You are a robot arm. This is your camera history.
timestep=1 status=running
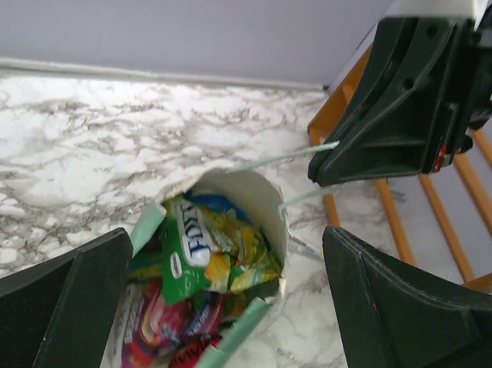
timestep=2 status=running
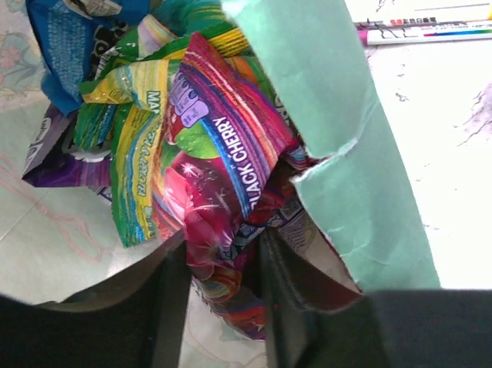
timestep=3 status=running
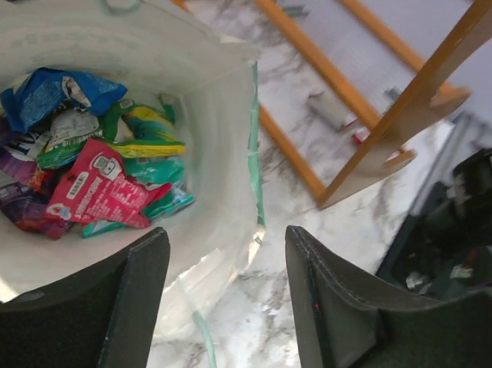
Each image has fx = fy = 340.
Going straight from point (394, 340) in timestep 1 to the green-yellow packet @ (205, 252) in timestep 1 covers 0.244 meters.
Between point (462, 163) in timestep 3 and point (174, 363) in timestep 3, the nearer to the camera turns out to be point (174, 363) in timestep 3.
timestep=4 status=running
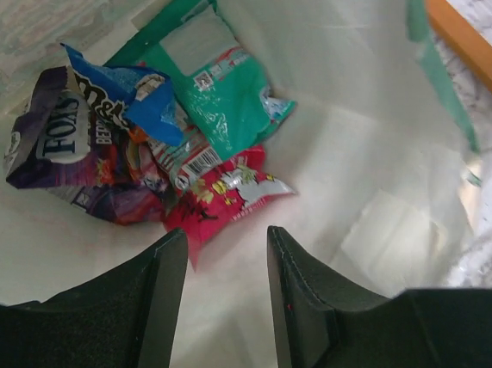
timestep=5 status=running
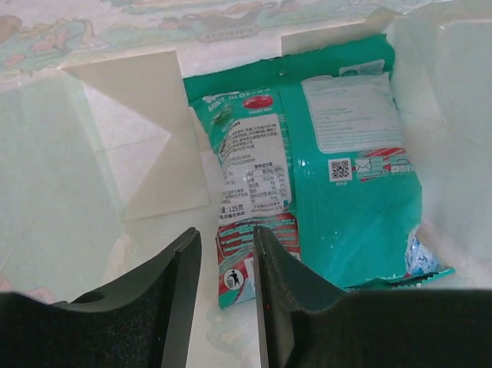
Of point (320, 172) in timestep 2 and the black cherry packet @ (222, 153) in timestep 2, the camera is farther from the black cherry packet @ (222, 153) in timestep 2.
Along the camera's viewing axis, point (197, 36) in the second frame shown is 0.141 meters out.
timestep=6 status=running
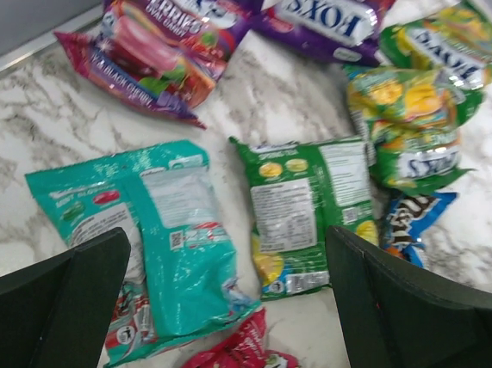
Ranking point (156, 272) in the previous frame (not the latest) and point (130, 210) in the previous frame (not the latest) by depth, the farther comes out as point (130, 210) in the previous frame (not the latest).
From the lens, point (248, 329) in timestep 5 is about 0.212 meters away.
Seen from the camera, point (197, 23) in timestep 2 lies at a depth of 0.162 meters.
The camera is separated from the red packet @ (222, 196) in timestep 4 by 0.223 meters.
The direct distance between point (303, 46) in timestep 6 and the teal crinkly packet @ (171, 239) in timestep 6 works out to 0.222 meters.
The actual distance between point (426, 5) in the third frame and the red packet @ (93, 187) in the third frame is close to 0.601 meters.
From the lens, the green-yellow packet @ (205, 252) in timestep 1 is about 0.313 meters away.
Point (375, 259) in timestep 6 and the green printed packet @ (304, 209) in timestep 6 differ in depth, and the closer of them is point (375, 259) in timestep 6.
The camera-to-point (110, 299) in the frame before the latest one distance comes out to 0.071 meters.
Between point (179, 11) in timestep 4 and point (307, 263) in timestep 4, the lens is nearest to point (307, 263) in timestep 4.
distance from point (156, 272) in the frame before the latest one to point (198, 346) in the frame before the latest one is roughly 0.144 meters
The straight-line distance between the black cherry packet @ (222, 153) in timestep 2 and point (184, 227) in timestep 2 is 0.033 meters.
